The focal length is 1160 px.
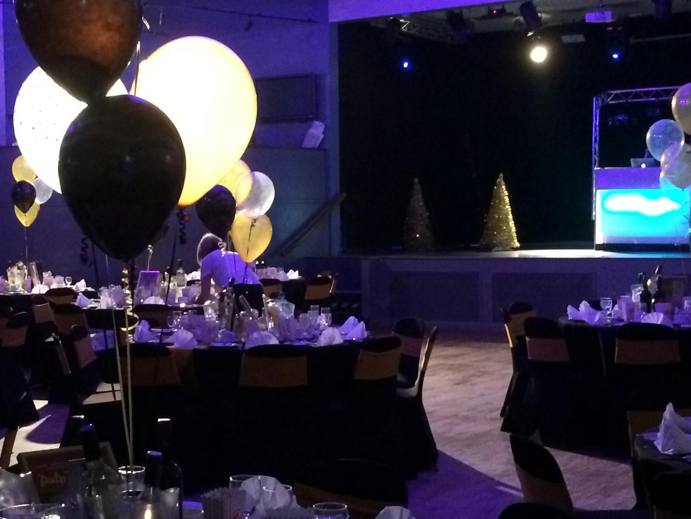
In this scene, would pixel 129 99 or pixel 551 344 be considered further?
pixel 551 344

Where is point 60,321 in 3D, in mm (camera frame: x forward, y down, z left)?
(9744, 531, 2444)

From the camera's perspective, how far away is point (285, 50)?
55.0 feet

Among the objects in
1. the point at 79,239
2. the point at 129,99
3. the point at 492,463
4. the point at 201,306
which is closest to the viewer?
the point at 129,99

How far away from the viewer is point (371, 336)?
29.3ft

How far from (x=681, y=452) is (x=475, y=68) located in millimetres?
15169

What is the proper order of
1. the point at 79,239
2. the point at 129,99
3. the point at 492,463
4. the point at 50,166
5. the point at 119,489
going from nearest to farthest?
the point at 119,489 → the point at 129,99 → the point at 50,166 → the point at 492,463 → the point at 79,239

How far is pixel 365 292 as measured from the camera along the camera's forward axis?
15.3 meters

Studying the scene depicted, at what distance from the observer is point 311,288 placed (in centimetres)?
1245

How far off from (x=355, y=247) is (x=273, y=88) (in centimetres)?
262

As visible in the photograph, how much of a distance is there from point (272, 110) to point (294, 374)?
10.8 metres

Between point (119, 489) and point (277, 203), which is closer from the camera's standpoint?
point (119, 489)

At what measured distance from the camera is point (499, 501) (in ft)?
21.1

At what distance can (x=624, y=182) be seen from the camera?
16.5 metres

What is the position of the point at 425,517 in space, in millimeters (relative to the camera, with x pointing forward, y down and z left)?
(6007, 1326, -404)

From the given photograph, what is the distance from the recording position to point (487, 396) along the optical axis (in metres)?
9.80

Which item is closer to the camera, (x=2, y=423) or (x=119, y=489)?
(x=119, y=489)

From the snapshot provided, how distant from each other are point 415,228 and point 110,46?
14.6 m

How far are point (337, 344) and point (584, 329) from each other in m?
1.82

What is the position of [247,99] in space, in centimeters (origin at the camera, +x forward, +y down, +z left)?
(484, -67, 41)

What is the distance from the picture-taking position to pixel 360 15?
53.0ft

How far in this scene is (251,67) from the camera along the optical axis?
16903mm

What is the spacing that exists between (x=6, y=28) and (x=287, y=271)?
733cm
